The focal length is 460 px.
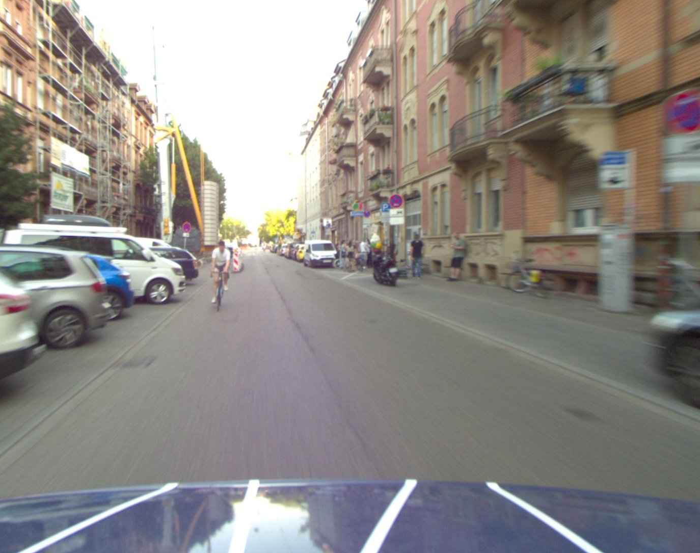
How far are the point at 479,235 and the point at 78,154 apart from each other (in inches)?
949

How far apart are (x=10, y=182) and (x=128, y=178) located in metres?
30.1

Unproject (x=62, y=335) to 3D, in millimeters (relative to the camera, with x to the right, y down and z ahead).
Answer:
(-4331, 895, 6305)

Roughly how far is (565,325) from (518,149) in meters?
5.04

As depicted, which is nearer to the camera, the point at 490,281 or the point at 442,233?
the point at 490,281

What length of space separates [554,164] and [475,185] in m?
4.65

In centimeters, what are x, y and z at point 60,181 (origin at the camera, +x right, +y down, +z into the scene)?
(-1658, -542, 2351)

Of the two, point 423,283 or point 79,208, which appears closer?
point 423,283

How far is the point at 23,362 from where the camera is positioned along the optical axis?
408 centimetres

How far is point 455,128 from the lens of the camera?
1654 cm

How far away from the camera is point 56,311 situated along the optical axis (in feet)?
20.3

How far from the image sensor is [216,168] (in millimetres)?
48924

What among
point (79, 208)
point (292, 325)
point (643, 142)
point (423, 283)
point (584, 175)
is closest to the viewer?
point (292, 325)

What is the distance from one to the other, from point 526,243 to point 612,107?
4.10 meters

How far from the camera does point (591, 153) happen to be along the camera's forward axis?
10.8 metres

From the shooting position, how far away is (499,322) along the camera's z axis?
9964 mm

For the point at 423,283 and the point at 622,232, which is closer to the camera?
the point at 622,232

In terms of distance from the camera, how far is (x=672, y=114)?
7216 mm

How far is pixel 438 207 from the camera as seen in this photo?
2049 cm

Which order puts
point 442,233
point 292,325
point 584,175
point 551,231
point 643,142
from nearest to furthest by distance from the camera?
point 292,325
point 643,142
point 584,175
point 551,231
point 442,233

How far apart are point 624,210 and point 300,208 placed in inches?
2533

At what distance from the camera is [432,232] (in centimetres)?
2143

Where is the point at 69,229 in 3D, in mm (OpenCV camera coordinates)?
(-7242, -1200, 10692)
